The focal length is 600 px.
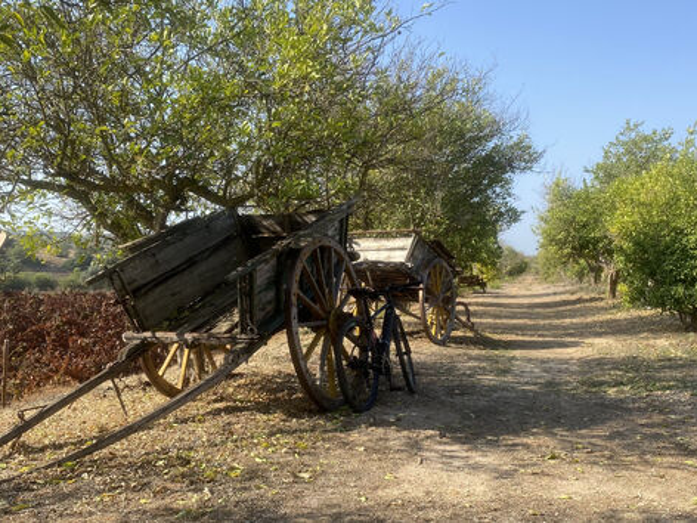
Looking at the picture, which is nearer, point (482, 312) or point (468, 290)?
point (482, 312)

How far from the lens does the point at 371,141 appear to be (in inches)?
344

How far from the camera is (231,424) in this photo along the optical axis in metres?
5.64

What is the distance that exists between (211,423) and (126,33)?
410 centimetres

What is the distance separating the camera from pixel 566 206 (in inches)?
1266

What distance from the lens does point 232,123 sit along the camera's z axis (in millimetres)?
6765

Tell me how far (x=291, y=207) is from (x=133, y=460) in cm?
482

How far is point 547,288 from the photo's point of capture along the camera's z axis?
57374 mm

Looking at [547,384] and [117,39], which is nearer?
[117,39]

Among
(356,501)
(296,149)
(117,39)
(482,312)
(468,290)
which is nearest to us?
(356,501)

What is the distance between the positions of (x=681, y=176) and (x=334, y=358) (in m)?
13.2

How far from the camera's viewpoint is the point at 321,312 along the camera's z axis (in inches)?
238

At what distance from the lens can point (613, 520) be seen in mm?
3616

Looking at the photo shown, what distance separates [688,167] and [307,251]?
14822 mm

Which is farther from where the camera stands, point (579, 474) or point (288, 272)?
point (288, 272)

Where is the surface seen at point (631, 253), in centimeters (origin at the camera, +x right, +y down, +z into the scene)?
(701, -20, 1510)

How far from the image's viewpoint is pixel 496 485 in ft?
14.2

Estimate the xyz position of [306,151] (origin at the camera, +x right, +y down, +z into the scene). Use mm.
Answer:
(-531, -1381, 7541)

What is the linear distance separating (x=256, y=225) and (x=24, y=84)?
2.79 meters

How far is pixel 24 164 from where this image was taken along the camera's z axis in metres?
5.89

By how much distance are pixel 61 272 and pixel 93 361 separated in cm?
2904

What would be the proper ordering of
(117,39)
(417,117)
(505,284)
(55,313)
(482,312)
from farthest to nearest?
1. (505,284)
2. (482,312)
3. (55,313)
4. (417,117)
5. (117,39)

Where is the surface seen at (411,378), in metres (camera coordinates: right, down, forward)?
(0.76, 1.42, 7.30)
